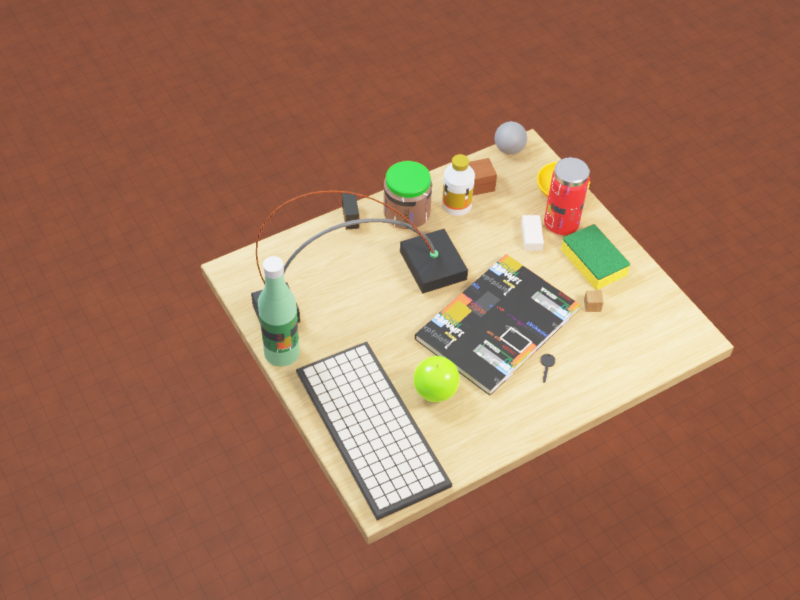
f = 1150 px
Give the 3D distance separating the jar at <408, 193> and the bottle at <458, 186>. [meters] Answer: 0.1
Please give distance of the sponge at <595, 256> from the block at <593, 301>. [meters] Answer: 0.1
Compare the bottle at <458, 186> with the surface at <491, 49>: which one is closer to the camera? Answer: bottle at <458, 186>
